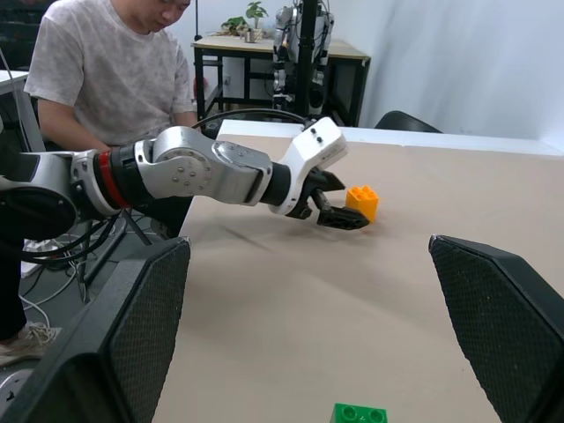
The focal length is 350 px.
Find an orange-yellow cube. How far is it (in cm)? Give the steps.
Location: (363, 198)
Endpoints: (348, 190), (376, 208)
Size in the image = √((376 - 348)² + (208 - 190)²) = 33 px
Actual size ≈ 4.1 cm
Distance from the camera = focal length · actual size / size in the image = 350 · 4.1 / 33 = 43.5 cm
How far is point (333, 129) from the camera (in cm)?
35.7
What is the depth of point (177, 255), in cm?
8.7
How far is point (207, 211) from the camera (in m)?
0.444
